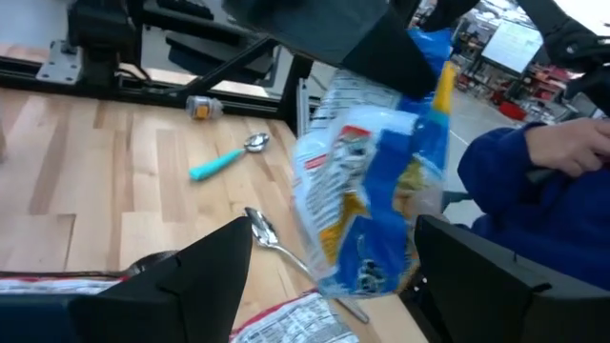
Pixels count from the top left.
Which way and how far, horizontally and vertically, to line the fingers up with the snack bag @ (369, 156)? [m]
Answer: right: 0.01 m, then up: 0.02 m
